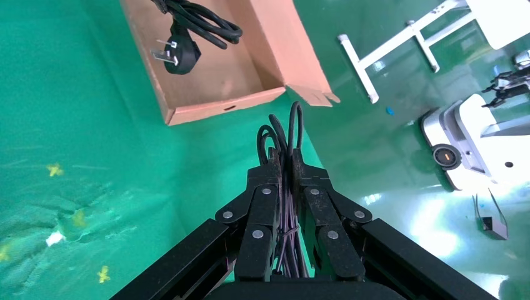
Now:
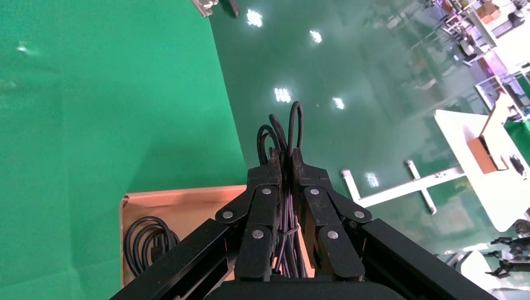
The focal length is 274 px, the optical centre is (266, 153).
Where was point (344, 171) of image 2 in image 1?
[341, 36]
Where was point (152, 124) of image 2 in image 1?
out of view
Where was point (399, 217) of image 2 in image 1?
[400, 78]
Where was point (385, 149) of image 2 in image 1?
[384, 12]
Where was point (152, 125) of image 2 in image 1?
out of view
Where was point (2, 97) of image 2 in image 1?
out of view
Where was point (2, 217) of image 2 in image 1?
out of view
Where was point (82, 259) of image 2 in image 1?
[91, 16]
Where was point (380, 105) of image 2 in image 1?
out of view
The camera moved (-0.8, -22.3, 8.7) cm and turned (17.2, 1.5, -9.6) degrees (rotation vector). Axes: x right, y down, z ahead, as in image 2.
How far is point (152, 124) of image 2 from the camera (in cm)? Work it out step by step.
Same point in image 1: out of view, so can't triangulate
Estimated depth ≈ 42.5 cm
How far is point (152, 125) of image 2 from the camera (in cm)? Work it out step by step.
Same point in image 1: out of view, so can't triangulate
Estimated depth ≈ 42.4 cm
